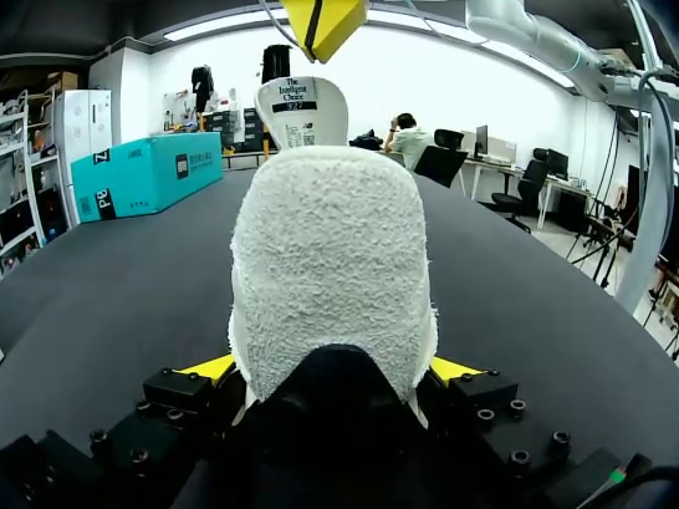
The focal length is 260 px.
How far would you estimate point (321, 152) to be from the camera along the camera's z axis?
6.6 centimetres

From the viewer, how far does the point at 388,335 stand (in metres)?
0.073

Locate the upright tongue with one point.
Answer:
[299, 108]

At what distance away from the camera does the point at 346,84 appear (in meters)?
2.689

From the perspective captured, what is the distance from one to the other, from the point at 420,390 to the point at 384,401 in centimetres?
2.4

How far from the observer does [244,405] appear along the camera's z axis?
0.084 metres

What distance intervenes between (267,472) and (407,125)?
2.743 m

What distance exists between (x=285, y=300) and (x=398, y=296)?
32mm

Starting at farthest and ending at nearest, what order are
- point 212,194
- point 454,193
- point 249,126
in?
1. point 249,126
2. point 454,193
3. point 212,194

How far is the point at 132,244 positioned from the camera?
29.5 cm

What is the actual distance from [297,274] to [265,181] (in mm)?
27

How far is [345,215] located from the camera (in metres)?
0.067

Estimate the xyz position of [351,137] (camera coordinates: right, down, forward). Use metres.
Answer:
(0.147, -1.391, 2.913)

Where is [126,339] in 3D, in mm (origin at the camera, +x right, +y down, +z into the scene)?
(-158, 63, 140)

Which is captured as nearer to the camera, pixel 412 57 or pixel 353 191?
pixel 353 191

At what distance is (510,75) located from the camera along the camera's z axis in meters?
2.617

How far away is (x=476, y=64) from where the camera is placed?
257.5cm

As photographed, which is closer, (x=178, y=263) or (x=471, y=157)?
(x=178, y=263)
